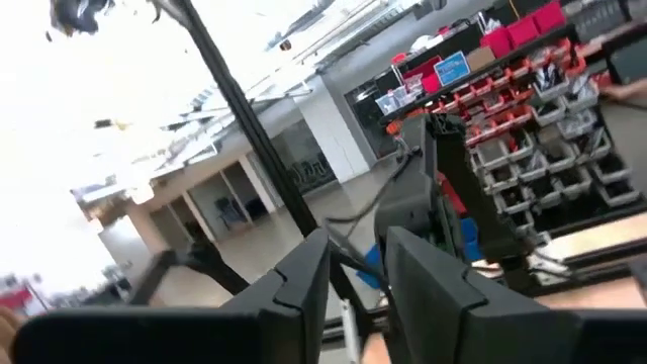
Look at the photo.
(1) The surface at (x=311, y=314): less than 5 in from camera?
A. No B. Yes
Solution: B. Yes
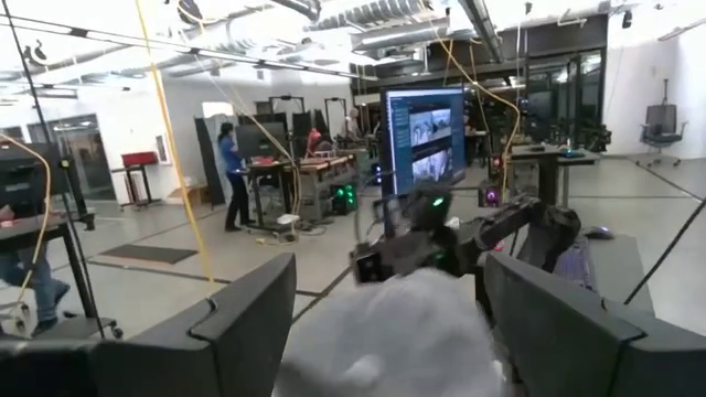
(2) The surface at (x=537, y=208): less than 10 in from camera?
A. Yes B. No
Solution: B. No
